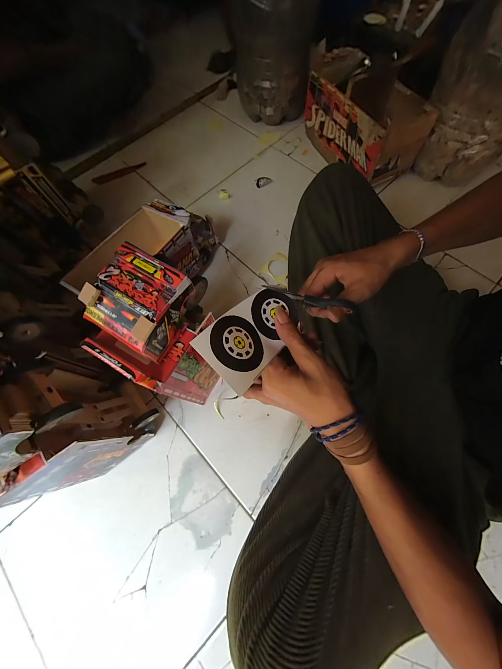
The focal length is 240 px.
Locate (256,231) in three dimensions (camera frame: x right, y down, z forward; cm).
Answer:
(1.8, -30.5, 71.8)

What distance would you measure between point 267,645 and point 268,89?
1161mm

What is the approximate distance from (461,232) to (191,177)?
0.763 m

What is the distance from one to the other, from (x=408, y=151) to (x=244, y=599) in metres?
0.970

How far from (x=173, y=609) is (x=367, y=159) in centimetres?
109.2

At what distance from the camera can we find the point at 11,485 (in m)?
0.303

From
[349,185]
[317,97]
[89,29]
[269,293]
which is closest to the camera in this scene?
[269,293]

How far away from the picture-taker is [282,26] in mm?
665

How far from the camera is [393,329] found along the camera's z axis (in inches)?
17.25

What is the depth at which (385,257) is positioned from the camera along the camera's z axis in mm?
298

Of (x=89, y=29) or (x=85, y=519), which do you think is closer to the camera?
(x=85, y=519)

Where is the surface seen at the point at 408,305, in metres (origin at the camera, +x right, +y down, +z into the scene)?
(0.291, -0.054, 0.442)

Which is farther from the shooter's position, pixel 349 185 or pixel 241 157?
pixel 241 157

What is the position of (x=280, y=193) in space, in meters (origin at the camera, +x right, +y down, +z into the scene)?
(0.095, -0.449, 0.770)

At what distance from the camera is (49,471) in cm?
33.5

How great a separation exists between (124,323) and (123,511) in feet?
1.438

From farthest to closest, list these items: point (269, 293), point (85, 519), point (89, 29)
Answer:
point (89, 29) > point (85, 519) > point (269, 293)

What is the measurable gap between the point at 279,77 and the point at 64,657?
1461 millimetres

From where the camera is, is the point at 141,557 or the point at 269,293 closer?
the point at 269,293

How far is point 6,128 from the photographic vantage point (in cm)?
45.4

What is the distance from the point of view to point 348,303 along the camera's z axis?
27.6 cm

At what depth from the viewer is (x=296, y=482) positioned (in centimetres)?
32.1

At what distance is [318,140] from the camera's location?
0.774 m
